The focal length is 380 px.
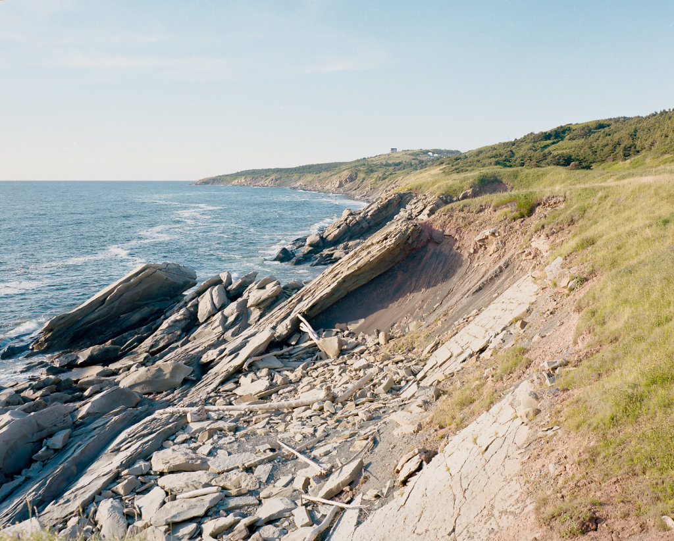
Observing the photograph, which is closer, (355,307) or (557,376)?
(557,376)

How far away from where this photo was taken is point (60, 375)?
72.3 feet

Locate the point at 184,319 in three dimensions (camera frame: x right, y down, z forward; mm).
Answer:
(-9984, 3213, 25109)

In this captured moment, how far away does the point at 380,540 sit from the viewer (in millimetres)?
7574

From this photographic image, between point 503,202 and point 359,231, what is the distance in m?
28.6

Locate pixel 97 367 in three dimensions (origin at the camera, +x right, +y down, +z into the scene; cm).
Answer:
(-1393, 565, 2231)

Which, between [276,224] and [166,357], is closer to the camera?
[166,357]

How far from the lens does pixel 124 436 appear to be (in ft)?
46.0

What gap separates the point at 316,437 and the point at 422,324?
29.5 feet

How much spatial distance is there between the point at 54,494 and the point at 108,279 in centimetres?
3230

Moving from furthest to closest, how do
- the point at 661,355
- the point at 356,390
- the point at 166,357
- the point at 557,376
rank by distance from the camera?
the point at 166,357 > the point at 356,390 > the point at 557,376 > the point at 661,355

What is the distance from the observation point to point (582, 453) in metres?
6.48

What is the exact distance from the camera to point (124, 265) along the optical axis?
4488cm

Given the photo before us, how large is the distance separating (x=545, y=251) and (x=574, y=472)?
42.8 ft

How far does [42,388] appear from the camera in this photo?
19641 millimetres

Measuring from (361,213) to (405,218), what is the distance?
25.9 meters

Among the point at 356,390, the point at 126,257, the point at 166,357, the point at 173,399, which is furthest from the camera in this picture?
the point at 126,257

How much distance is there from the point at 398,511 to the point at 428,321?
38.6ft

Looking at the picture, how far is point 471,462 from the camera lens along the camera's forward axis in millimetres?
7992

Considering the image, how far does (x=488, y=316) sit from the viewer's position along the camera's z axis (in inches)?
612

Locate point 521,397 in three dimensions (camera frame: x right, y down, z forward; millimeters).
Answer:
(4208, 2888, 8734)

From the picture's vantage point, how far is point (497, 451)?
780 cm

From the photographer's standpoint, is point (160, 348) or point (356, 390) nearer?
point (356, 390)
